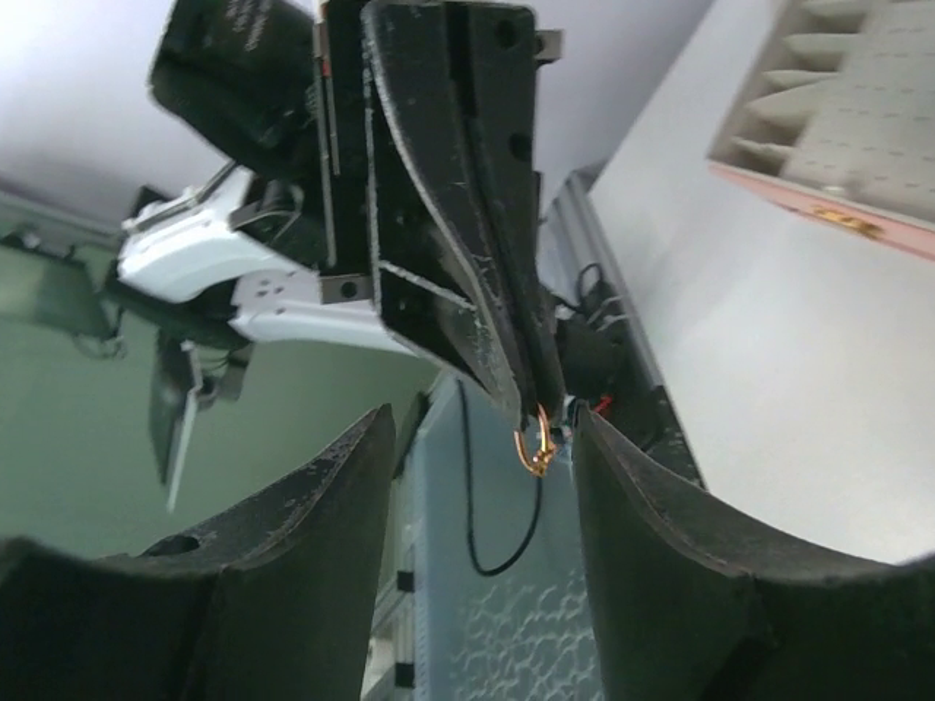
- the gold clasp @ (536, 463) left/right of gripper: right
